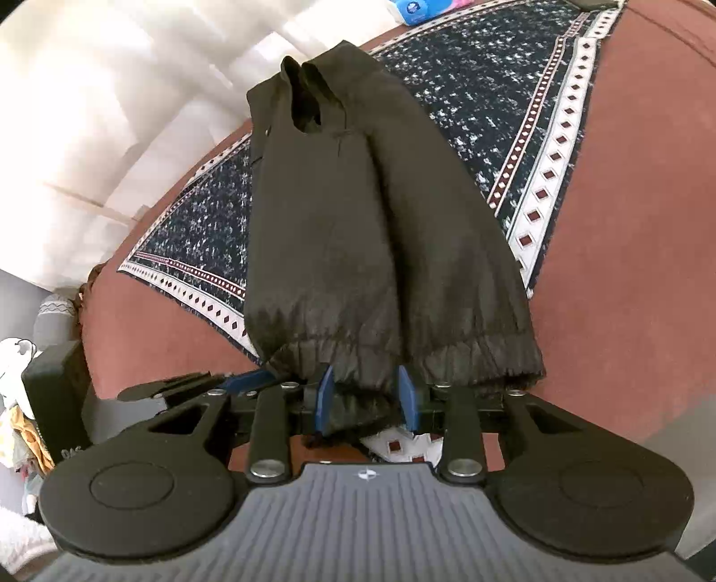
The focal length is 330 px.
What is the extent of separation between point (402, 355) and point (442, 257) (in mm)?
66

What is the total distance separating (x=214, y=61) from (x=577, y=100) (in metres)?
0.610

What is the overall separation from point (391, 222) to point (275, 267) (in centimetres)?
9.2

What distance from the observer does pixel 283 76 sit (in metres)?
0.388

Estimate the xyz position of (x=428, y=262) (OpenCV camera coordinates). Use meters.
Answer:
(0.041, -0.021, 0.213)

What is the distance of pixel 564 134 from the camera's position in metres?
0.216

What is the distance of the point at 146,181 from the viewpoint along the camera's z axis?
662 mm

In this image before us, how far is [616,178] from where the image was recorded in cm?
18.2

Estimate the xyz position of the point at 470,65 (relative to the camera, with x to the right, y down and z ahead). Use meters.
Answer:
(0.121, -0.259, 0.301)

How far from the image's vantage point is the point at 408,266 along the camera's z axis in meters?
0.222

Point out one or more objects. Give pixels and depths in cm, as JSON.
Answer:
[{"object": "patterned cloth", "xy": [514, 112], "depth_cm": 24.9}, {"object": "garment", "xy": [358, 233], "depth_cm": 23.1}]

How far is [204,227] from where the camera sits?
454 mm

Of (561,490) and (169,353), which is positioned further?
(169,353)

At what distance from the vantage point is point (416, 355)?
8.01 inches

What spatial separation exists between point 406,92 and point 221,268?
0.293m

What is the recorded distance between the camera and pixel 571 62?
234 mm

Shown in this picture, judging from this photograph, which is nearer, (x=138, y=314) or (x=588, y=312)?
(x=588, y=312)

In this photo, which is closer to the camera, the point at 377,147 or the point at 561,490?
the point at 561,490
